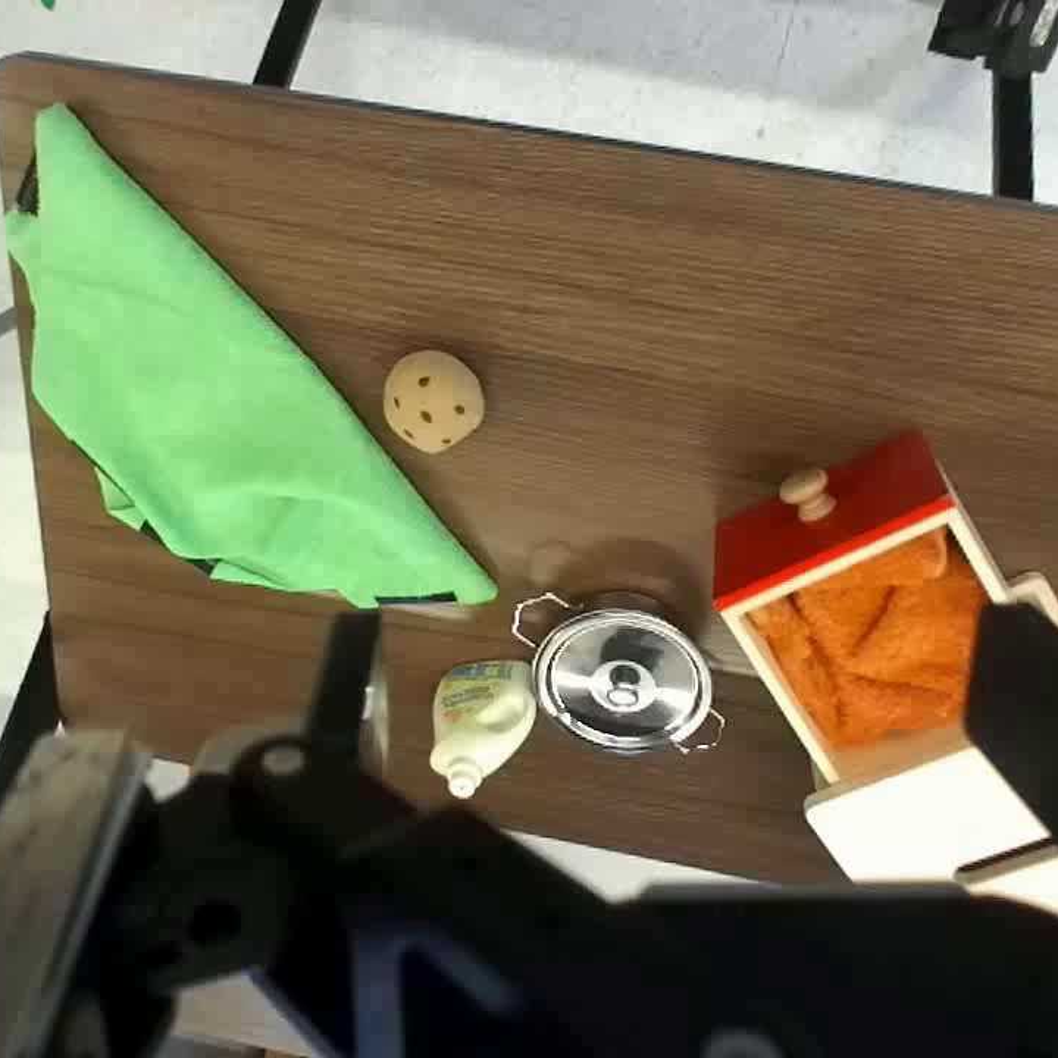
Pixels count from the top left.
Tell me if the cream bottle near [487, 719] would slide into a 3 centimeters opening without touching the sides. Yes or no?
no
